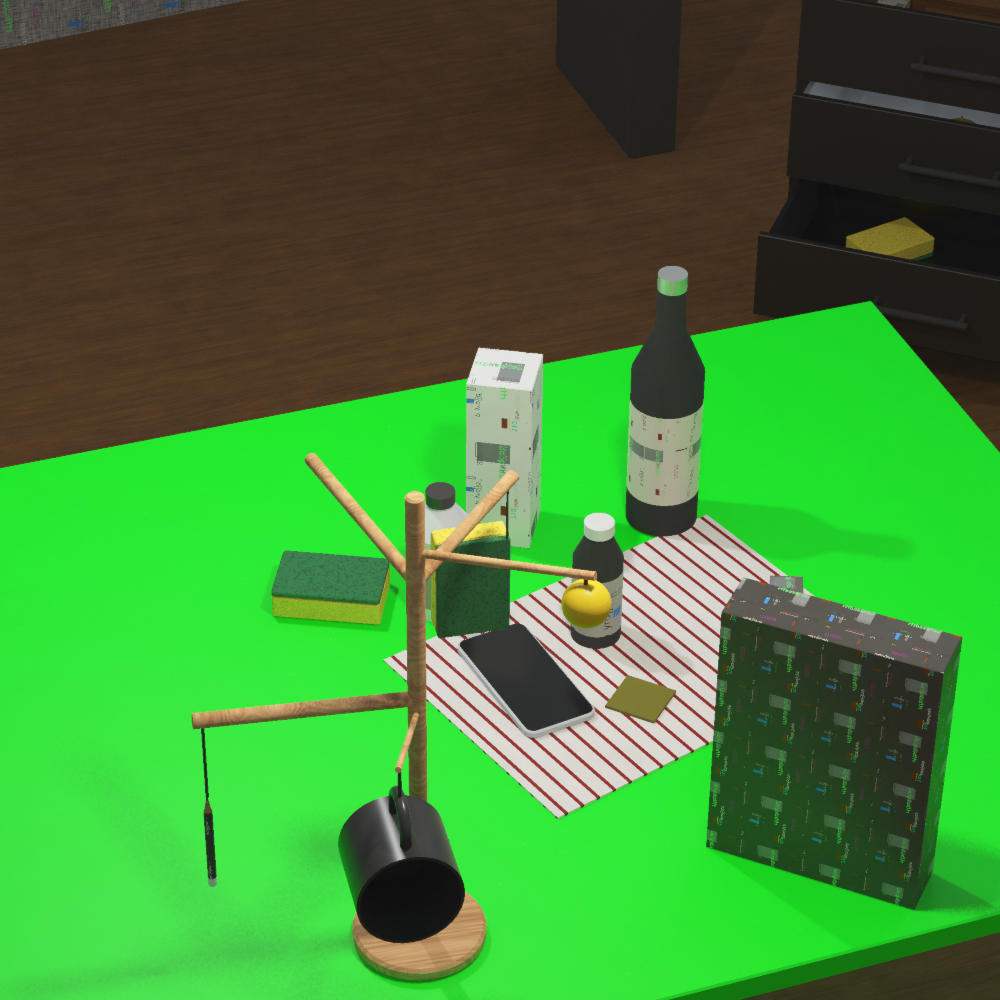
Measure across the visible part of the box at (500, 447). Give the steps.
True span ≈ 7.7 cm
Endpoints: (466, 447), (540, 448)
Span in pixels = sqrt((540 - 466)^2 + (448 - 447)^2) = 74 px
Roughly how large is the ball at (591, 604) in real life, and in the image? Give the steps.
True span ≈ 3.9 cm
Endpoints: (561, 604), (610, 604)
Span in pixels = 610 - 561 = 49 px
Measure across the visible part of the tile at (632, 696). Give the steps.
True span ≈ 5.3 cm
Endpoints: (615, 691), (665, 707)
Span in pixels = sqrt((665 - 615)^2 + (707 - 691)^2) = 52 px
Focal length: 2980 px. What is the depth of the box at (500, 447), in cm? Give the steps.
Depth = focal length * true span / span in pixels = 2980 * 7.7 / 74 = 310.1 cm
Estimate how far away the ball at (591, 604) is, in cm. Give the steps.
Depth = focal length * true span / span in pixels = 2980 * 3.9 / 49 = 237.2 cm
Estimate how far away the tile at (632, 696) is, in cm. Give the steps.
Depth = focal length * true span / span in pixels = 2980 * 5.3 / 52 = 303.7 cm
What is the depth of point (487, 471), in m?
3.071
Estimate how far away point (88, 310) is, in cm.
466.9
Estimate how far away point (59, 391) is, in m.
4.486
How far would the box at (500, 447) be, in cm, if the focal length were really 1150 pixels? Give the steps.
Depth = focal length * true span / span in pixels = 1150 * 7.7 / 74 = 119.7 cm
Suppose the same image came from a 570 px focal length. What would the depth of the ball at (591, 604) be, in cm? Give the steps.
Depth = focal length * true span / span in pixels = 570 * 3.9 / 49 = 45.4 cm
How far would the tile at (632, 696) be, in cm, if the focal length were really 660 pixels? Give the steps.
Depth = focal length * true span / span in pixels = 660 * 5.3 / 52 = 67.3 cm
